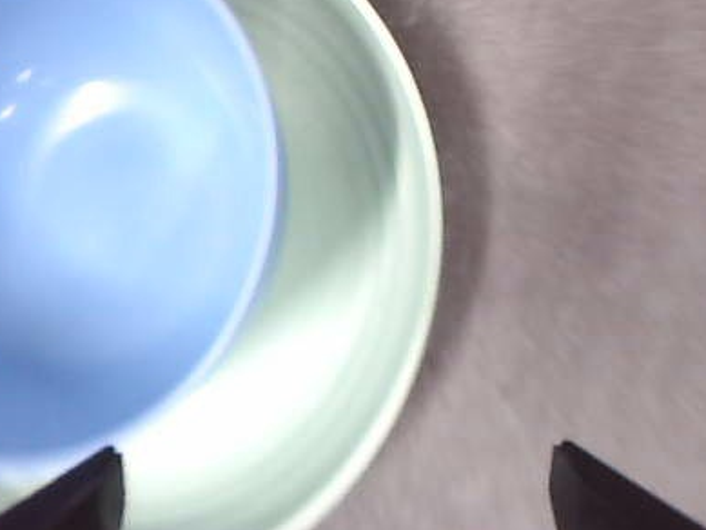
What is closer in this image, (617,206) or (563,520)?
(563,520)

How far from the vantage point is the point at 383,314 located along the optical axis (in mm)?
227

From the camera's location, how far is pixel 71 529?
3.95 inches

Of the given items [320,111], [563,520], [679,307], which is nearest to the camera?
[563,520]

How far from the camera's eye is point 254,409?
9.41 inches

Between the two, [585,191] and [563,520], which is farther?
[585,191]

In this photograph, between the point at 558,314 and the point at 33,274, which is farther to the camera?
the point at 33,274

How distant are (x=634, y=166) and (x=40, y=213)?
0.184m

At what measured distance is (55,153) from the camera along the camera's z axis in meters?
0.269

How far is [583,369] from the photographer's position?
223 millimetres

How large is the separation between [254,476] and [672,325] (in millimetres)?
122

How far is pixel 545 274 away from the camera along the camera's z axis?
0.751 feet

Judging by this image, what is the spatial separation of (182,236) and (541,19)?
125mm

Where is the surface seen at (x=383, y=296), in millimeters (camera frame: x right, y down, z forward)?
(9, 9, 229)

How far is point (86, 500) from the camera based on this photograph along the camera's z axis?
0.104m

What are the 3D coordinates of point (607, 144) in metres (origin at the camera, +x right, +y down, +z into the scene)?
(0.071, -0.034, 0.230)

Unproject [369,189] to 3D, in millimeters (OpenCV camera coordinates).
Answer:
(5, -22, 239)

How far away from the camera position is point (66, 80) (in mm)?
263

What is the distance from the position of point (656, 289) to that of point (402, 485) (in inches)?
3.47

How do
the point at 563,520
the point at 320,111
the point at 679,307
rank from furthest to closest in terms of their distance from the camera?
the point at 320,111
the point at 679,307
the point at 563,520

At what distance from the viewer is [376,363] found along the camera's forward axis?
222 millimetres

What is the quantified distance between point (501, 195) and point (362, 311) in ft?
0.170

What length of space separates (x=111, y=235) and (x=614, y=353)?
0.156 m
